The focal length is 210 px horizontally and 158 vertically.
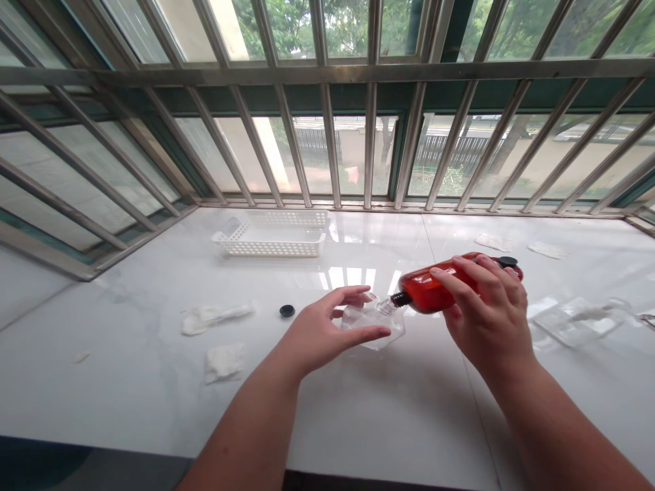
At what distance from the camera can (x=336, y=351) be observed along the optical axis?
0.25 metres

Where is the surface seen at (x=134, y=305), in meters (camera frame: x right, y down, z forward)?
(-0.384, 0.160, 0.487)

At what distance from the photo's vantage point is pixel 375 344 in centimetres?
29.7

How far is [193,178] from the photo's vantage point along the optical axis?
0.80 metres

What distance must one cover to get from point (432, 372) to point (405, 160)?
59.1cm

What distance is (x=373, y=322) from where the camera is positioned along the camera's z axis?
29.8 cm

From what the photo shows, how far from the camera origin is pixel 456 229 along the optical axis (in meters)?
0.66

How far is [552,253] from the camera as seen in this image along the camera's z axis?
449 mm

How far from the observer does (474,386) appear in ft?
0.91

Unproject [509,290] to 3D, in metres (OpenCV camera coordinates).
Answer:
(0.204, 0.067, 0.212)

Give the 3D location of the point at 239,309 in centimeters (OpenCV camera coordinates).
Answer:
(-15.9, 15.5, 41.8)

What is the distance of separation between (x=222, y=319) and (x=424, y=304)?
36.3cm

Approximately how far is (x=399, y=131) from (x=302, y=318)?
619 mm

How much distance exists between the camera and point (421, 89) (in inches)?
15.63

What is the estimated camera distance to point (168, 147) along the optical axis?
0.70 m

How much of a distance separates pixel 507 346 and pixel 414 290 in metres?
0.12
